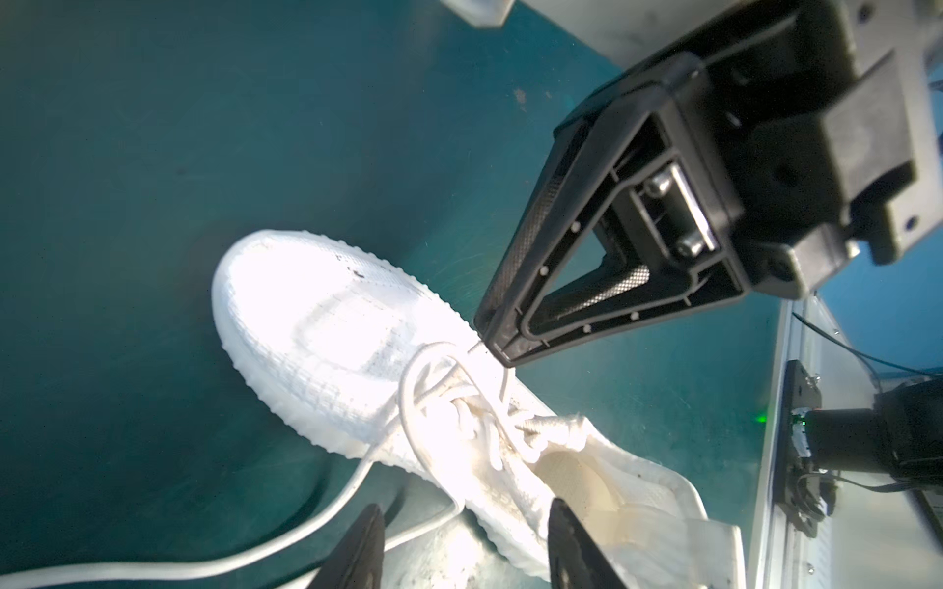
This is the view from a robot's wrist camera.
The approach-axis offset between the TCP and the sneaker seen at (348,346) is 0.068 m.
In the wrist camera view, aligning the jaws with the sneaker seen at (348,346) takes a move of 0.051 m to the left and 0.011 m up.
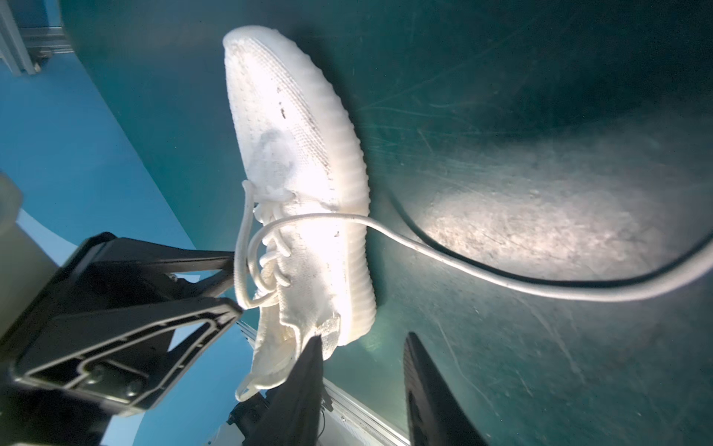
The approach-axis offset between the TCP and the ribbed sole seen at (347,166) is 0.084 m.
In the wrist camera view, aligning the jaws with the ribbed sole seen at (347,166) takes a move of 0.006 m to the left and 0.038 m up.
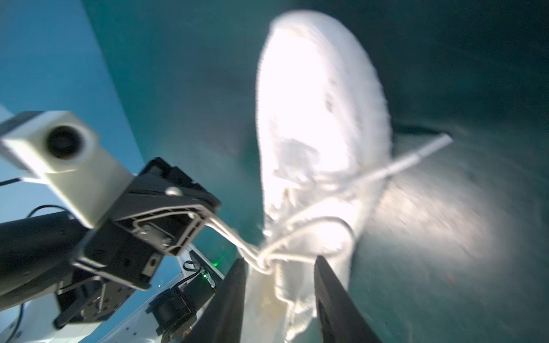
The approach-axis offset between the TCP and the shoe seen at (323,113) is 0.046 m.
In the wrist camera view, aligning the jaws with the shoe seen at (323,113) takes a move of 0.027 m to the right and 0.059 m up.
